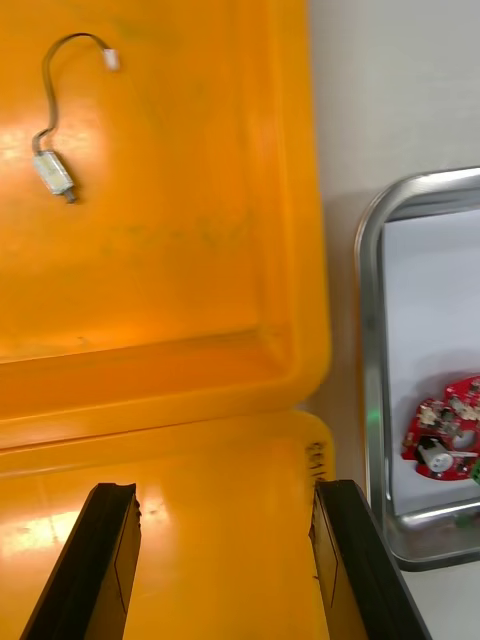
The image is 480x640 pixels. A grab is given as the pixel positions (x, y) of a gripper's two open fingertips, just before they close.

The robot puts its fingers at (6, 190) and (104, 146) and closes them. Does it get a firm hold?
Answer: Yes

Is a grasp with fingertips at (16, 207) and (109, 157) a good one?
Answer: Yes

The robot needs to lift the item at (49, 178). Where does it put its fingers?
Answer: [[34, 195], [88, 163]]

